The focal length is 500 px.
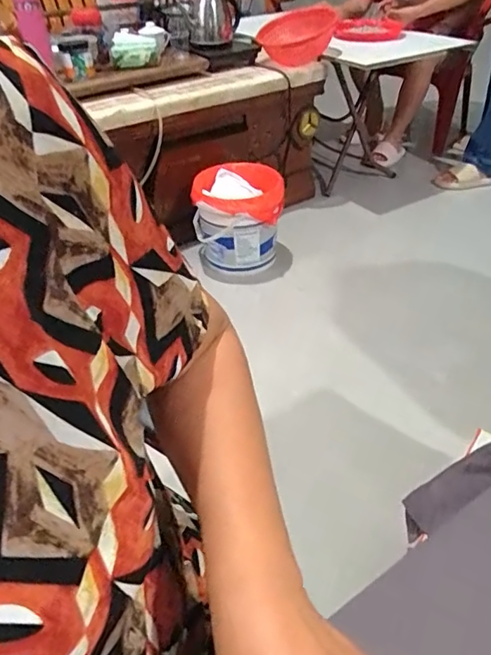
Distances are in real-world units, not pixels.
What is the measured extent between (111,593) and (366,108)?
255.9cm

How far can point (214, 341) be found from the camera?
15.04 inches

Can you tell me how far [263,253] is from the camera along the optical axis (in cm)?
158.6

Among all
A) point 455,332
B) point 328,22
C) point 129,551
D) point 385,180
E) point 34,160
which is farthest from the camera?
point 385,180

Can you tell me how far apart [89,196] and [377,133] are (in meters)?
2.461

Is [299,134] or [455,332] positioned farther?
[299,134]

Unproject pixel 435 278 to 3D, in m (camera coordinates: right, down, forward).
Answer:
(0.654, -0.168, 1.701)

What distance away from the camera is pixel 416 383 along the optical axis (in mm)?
1757

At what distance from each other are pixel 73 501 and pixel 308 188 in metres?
2.056

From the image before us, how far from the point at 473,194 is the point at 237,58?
3.524 feet

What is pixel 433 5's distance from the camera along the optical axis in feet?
6.582

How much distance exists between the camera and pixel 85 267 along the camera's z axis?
0.747 feet

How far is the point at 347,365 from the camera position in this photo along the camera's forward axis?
1229mm

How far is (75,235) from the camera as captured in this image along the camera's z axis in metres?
0.220

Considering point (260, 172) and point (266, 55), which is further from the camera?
point (266, 55)

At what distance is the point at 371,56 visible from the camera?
163.3 cm

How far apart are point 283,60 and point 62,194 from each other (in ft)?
5.783

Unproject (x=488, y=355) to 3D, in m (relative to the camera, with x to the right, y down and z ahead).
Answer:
(0.817, 0.093, 1.664)

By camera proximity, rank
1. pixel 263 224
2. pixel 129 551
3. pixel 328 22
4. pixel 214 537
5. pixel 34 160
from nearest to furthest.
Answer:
pixel 34 160, pixel 129 551, pixel 214 537, pixel 263 224, pixel 328 22

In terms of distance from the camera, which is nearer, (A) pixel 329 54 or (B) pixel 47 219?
(B) pixel 47 219

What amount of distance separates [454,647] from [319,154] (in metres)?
2.398

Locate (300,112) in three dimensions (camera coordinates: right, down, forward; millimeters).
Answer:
(208, -820, 1889)

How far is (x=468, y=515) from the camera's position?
37.6 centimetres
